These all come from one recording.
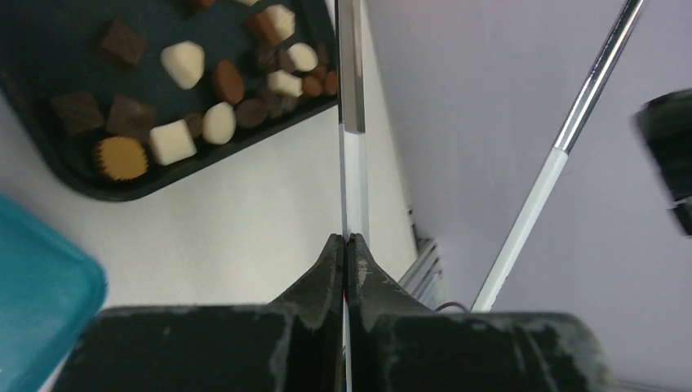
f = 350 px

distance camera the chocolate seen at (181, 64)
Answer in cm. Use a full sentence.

The chocolate seen at (181, 64) lies at roughly 27.2cm from the camera.

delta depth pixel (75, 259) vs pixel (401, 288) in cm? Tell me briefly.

Relative to pixel (401, 288), pixel (75, 259) is further back by 12.5cm.

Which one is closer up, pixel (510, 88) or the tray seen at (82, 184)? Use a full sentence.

For pixel (510, 88) versus the tray seen at (82, 184), closer to the camera is the tray seen at (82, 184).

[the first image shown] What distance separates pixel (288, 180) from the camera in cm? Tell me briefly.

From the lens, pixel (288, 180) is about 38.3cm away.

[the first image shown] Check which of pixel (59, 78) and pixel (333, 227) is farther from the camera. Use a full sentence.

Of pixel (59, 78) and pixel (333, 227), the camera is farther from pixel (333, 227).

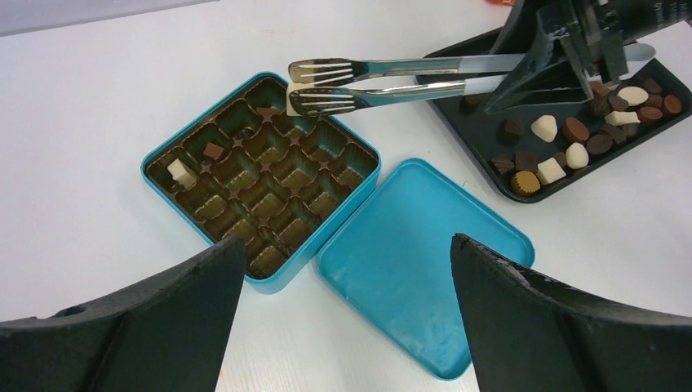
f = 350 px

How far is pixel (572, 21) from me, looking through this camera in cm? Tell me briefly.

The camera is separated from pixel (572, 21) by 19.4cm.

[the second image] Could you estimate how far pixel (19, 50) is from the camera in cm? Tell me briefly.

The picture puts pixel (19, 50) at a depth of 46.5cm.

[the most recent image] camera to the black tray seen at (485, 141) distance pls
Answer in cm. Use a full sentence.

The z-distance from the camera to the black tray seen at (485, 141) is 45.2cm.

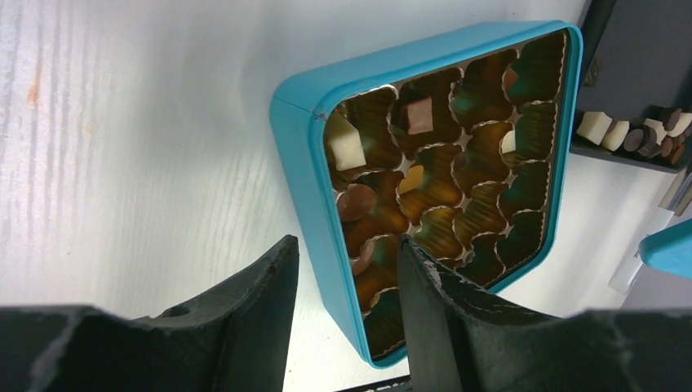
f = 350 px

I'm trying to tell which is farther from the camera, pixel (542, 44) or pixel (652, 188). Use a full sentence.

Of the two, pixel (542, 44) and pixel (652, 188), the farther is pixel (652, 188).

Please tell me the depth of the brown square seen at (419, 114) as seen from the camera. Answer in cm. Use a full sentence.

The camera is separated from the brown square seen at (419, 114) by 19.3cm.

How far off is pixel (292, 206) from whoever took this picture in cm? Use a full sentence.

Relative to the camera, pixel (292, 206) sits at a depth of 21.5cm.

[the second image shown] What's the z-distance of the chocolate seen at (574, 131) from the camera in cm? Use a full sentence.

In camera coordinates, the chocolate seen at (574, 131) has a depth of 44.9cm.

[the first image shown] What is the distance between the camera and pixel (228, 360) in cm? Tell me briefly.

The distance between the lens and pixel (228, 360) is 3.1cm.

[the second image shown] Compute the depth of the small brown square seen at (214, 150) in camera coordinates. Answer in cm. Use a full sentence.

The camera is separated from the small brown square seen at (214, 150) by 37.5cm.

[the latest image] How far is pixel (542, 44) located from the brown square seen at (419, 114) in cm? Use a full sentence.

The vector from pixel (542, 44) to the brown square seen at (419, 114) has a length of 9.0cm.

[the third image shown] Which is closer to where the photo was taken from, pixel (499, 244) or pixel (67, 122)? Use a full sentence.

Looking at pixel (499, 244) and pixel (67, 122), what sits nearer the lens is pixel (67, 122).

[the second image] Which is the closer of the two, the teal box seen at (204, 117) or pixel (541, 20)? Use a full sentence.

For the teal box seen at (204, 117) versus pixel (541, 20), closer to the camera is pixel (541, 20).

